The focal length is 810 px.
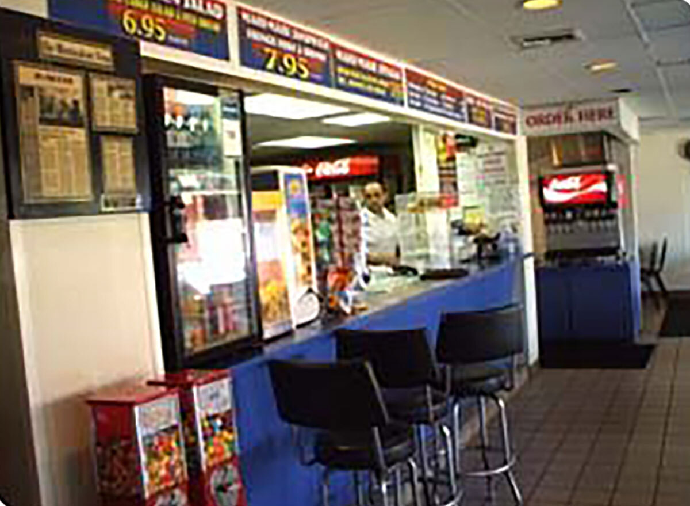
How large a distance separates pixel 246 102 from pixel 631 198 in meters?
5.78

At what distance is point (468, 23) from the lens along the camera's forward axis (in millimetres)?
3742

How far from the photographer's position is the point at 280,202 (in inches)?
138

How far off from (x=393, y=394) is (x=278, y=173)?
1.15 meters

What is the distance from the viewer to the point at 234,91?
296cm

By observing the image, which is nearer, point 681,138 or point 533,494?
point 533,494

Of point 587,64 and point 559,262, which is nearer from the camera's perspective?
point 587,64

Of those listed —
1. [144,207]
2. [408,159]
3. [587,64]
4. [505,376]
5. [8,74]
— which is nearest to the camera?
[8,74]

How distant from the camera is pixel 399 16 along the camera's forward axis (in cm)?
352

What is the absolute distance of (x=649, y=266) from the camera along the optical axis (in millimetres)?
11922

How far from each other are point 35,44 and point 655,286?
38.3 ft

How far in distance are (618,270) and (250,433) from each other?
604cm

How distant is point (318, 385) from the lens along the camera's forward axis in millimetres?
2699

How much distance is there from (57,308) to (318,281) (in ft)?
5.88

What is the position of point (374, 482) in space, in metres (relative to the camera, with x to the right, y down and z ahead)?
(0.13, 1.03, 3.64)

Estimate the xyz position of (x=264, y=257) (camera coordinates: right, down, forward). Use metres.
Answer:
(-0.33, 0.02, 3.35)

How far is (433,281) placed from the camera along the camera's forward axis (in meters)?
5.19

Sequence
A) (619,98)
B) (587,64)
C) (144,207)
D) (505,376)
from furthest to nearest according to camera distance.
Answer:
1. (619,98)
2. (587,64)
3. (505,376)
4. (144,207)

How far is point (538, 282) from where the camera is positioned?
8.48 m

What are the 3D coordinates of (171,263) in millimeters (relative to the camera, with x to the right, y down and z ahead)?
(-558, 35, 2600)

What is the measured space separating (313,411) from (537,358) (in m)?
4.96

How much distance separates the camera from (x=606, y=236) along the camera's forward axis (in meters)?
8.63

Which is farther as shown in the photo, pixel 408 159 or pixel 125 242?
pixel 408 159
